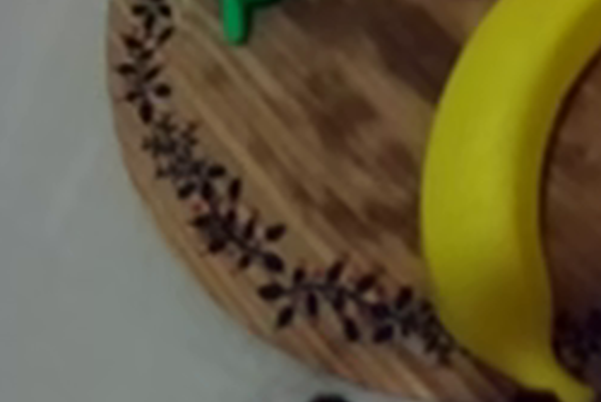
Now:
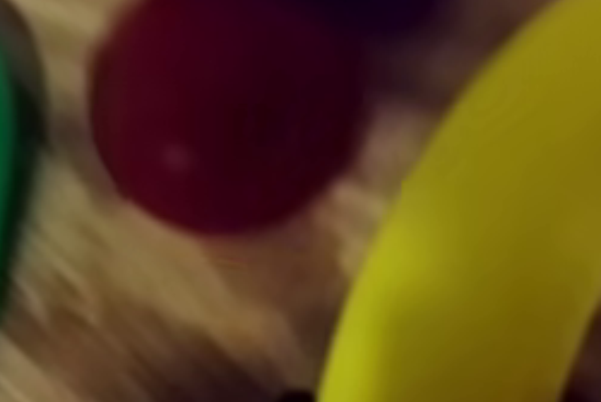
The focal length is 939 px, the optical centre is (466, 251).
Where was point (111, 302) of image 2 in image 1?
out of view
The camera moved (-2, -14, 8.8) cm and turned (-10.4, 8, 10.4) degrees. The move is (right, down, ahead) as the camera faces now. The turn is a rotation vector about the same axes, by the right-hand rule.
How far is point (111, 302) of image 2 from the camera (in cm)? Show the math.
In image 1: out of view, so can't triangulate
Depth by eye ≈ 18.9 cm
